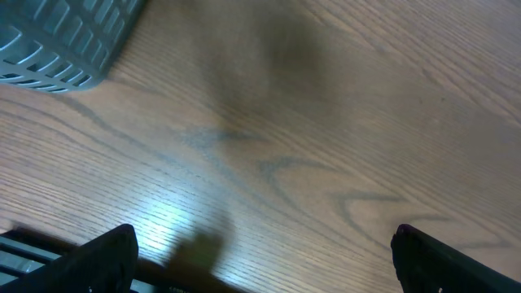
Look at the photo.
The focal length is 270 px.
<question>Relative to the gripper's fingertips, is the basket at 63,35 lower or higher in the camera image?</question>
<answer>In the camera image, the basket at 63,35 appears higher than the gripper's fingertips.</answer>
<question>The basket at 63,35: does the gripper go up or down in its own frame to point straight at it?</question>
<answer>You'd move up.</answer>
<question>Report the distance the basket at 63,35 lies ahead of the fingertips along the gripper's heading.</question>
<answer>139 millimetres from the fingertips.</answer>
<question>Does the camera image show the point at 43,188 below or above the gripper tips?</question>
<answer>The point at 43,188 appears above the gripper tips in the camera image.</answer>
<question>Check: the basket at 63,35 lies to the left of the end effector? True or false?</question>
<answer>true</answer>
